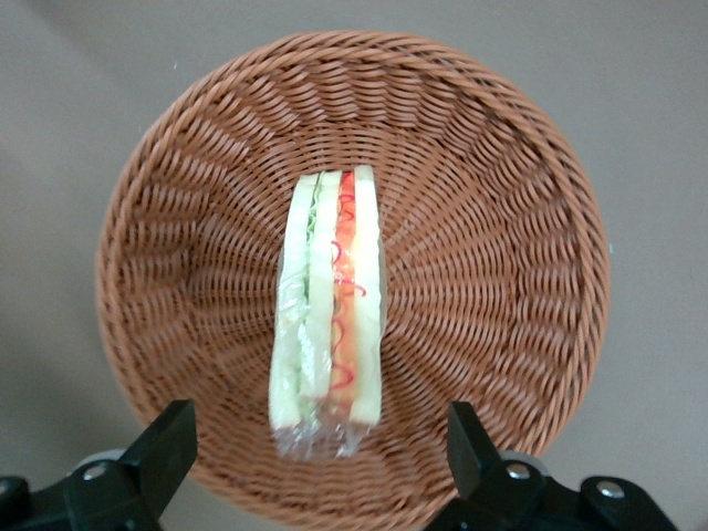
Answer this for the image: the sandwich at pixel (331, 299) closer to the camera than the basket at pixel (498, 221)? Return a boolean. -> True
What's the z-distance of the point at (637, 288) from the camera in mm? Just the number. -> 302
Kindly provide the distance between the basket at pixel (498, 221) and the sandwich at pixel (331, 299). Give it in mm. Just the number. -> 140
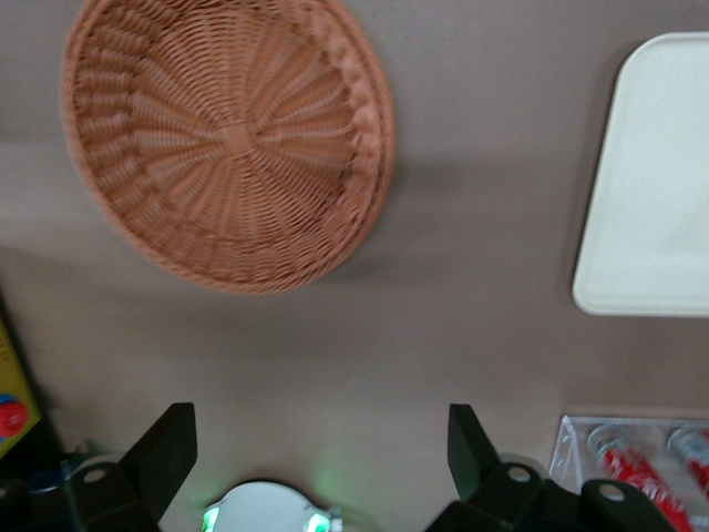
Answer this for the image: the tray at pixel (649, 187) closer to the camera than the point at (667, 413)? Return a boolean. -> True
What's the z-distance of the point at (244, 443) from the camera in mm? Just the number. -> 603
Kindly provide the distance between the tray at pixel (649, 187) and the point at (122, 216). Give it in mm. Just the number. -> 515
